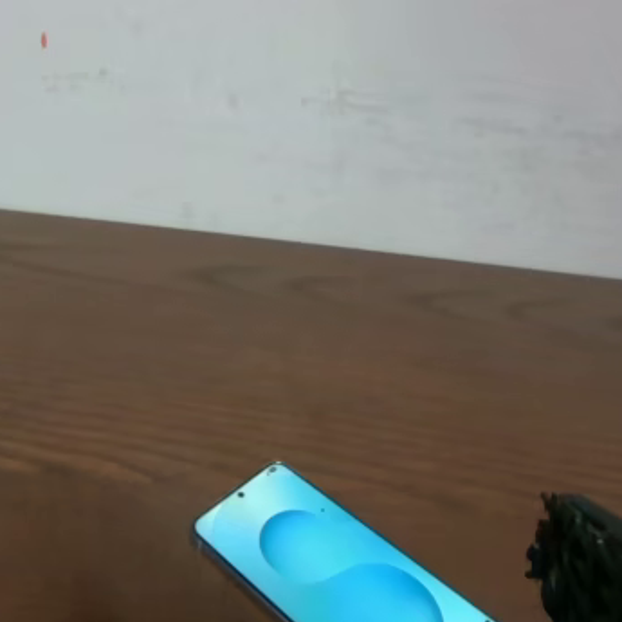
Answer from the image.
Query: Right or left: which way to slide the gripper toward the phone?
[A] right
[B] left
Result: [A]
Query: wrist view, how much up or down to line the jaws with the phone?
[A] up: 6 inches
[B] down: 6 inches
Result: [B]
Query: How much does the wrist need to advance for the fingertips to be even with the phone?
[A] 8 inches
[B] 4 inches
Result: [B]
